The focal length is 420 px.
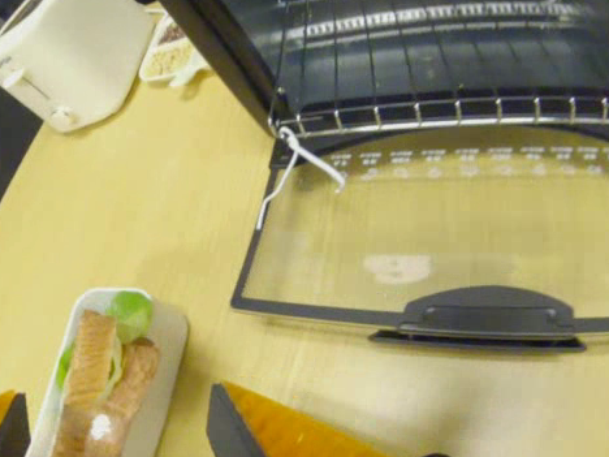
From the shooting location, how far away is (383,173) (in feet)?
0.899

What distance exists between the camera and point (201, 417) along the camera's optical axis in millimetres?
228

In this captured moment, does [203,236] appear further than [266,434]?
Yes

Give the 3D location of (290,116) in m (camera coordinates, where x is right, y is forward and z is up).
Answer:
(-0.005, 0.277, 0.085)

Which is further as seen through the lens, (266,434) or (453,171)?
(453,171)

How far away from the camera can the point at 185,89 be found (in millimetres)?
419

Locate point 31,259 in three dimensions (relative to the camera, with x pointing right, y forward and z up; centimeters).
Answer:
(-26.5, 34.8, -3.7)

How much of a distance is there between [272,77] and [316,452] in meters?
0.234

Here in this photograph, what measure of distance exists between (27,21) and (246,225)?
31.2 cm

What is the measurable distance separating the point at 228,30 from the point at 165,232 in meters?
0.180

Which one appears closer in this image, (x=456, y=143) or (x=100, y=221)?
(x=456, y=143)

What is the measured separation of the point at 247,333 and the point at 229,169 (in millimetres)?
152

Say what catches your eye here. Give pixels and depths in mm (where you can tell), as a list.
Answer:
- wire rack [444, 111]
- small dish [171, 55]: 422 mm
- black toaster oven [418, 0]
- white pop-up toaster [67, 46]: 327 mm
- wooden table [444, 430]
- sandwich [95, 410]

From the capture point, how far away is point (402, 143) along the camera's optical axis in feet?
0.933

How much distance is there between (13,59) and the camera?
0.306 metres

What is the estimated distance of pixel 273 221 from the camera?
0.278m

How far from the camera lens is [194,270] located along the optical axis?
0.279 m

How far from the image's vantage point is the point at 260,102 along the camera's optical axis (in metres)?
0.257
